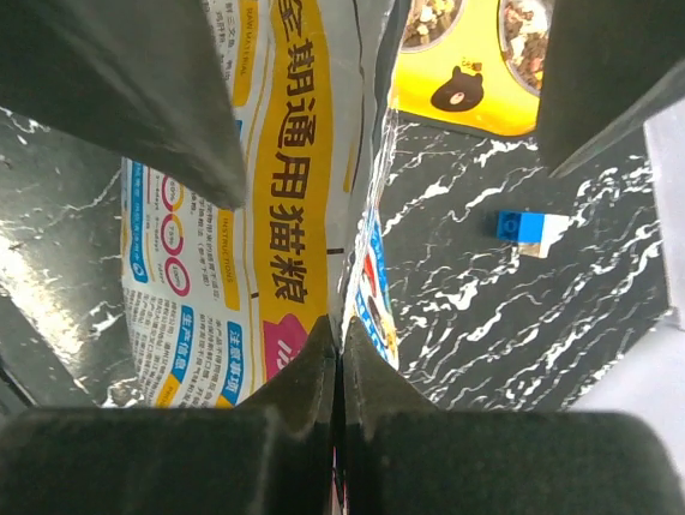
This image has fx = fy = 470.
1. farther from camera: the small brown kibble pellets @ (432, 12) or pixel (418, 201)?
pixel (418, 201)
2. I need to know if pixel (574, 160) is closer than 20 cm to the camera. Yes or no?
Yes
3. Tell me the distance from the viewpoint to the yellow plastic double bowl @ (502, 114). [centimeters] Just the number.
46.4
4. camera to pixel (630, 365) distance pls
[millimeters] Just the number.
697
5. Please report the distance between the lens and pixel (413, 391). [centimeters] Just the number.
8.6
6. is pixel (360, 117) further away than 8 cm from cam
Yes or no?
Yes
